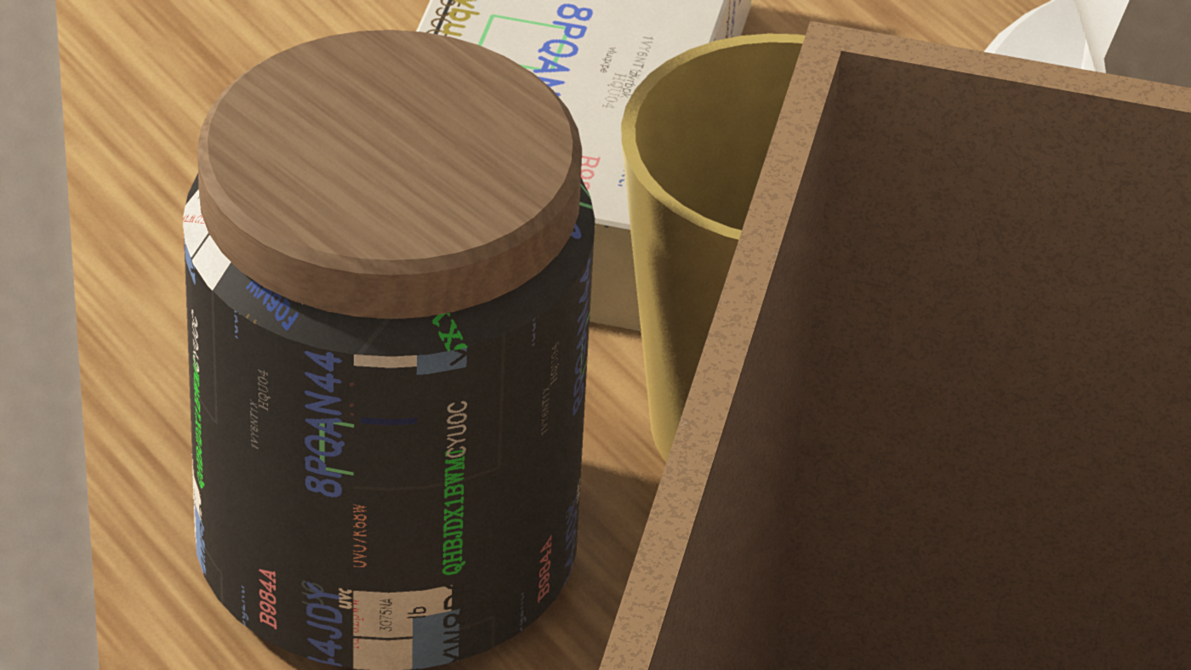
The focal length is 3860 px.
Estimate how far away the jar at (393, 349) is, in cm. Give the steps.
Real size ≈ 8.0 cm
Edges: (188, 349), (587, 349)
Apparent size = 587 - 188 = 399 px
Depth = focal length * real size / apparent size = 3860 * 8.0 / 399 = 77.4 cm
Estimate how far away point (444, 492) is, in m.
0.770
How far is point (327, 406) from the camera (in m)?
0.753
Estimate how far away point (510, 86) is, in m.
0.774
